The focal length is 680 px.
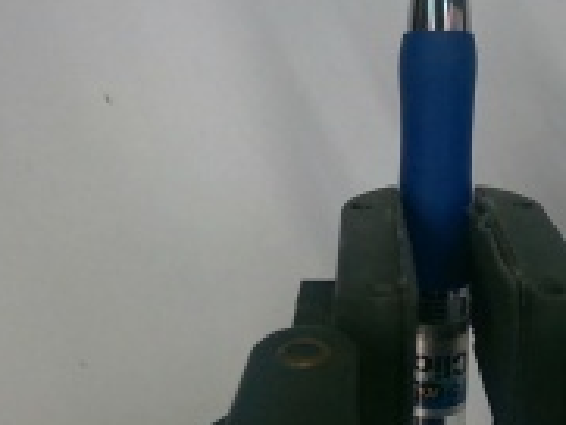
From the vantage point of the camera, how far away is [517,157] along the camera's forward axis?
16.0 cm

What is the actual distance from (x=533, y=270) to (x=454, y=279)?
1.8cm

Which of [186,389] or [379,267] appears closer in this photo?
[379,267]

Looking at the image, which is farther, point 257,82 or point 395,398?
point 257,82

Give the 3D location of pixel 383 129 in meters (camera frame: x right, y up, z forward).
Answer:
(0.025, 0.021, 0.168)

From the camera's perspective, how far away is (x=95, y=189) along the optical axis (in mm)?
180

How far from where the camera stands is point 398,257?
0.078 metres

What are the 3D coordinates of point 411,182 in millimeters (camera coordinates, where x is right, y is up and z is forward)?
(17, 4, 88)

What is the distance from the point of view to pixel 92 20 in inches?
7.39

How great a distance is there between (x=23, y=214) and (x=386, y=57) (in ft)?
0.329

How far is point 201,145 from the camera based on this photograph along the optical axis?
0.177 m

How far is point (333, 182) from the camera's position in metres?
0.168

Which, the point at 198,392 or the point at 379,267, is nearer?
the point at 379,267

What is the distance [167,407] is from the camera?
0.169m

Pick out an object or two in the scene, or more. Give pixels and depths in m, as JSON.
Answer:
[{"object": "blue pen", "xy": [436, 126], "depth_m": 0.084}]

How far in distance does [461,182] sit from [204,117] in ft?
0.336

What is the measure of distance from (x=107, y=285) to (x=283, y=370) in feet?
0.387

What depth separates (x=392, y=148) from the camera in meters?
0.166
